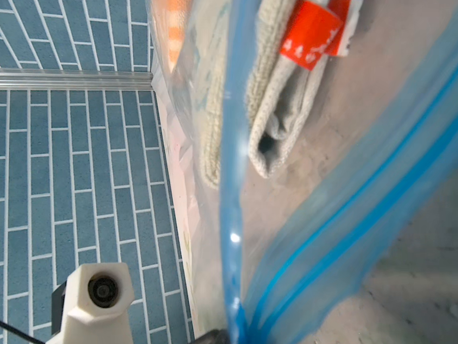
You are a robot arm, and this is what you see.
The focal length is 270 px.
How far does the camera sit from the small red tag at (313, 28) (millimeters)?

Around 81 millimeters.

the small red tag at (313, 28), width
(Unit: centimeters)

Around 1.4 centimeters.

